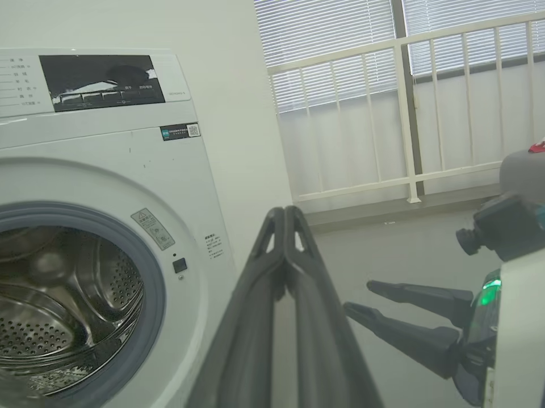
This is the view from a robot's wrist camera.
Operator: Is the point at (134, 368) farther from the camera than the point at (385, 151)?
Robot: no
Operator: Is the point at (246, 200) farther from the camera than the point at (19, 277)?
Robot: yes
Operator: Is the point at (91, 130) farther from the camera than the point at (269, 156)?
Robot: no
Operator: Guess how far the point at (355, 247) is from the lens. (Unit: feet)
Robot: 4.7
Operator: What's the length of the vector from the point at (355, 247) to the point at (385, 151), in feet?
Robot: 2.0
Operator: How much is the distance from the point at (134, 368) to the point at (19, 277), in feet?
Robot: 0.7
